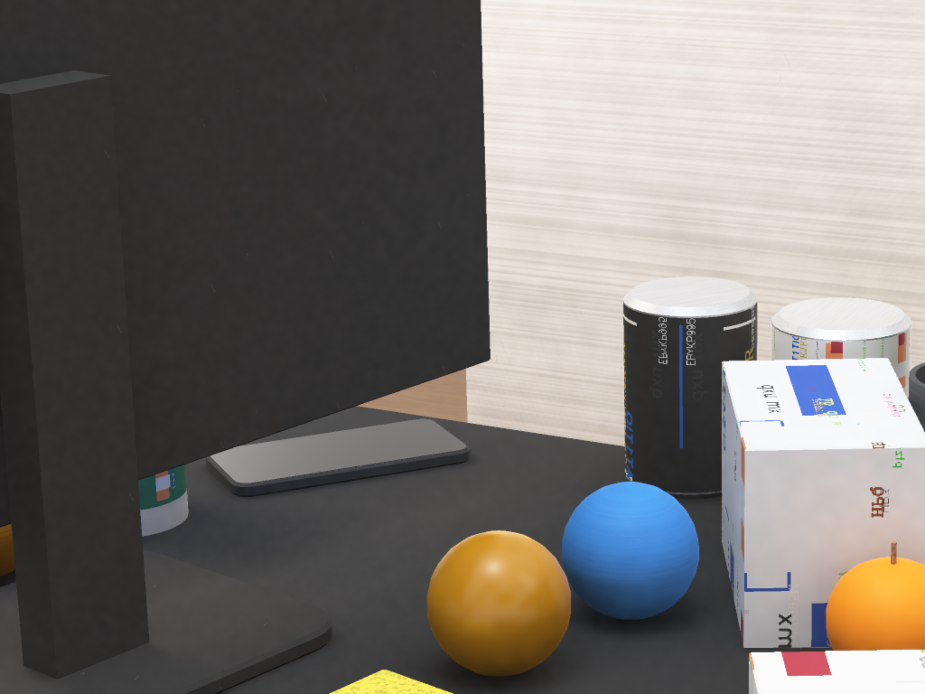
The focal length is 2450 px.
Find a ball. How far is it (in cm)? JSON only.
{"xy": [630, 550], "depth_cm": 115.6}
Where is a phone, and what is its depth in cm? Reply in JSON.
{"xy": [336, 457], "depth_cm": 141.7}
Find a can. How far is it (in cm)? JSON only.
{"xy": [681, 378], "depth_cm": 133.3}
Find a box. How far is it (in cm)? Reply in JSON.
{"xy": [814, 487], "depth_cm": 113.0}
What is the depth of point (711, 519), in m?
1.325
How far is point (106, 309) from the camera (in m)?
1.103
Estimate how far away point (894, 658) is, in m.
0.975
